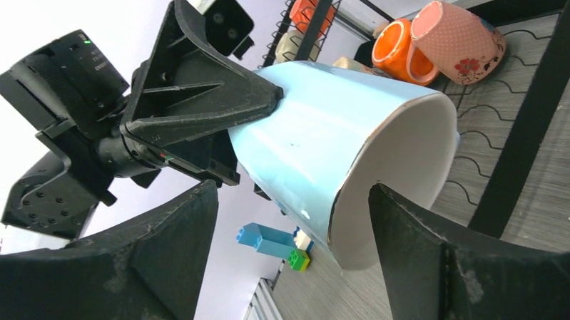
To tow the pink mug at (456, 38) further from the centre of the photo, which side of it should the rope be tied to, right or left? right
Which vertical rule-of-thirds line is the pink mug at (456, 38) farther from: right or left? left
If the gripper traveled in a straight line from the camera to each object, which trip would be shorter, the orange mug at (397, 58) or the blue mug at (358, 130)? the blue mug
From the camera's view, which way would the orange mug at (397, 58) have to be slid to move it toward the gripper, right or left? left
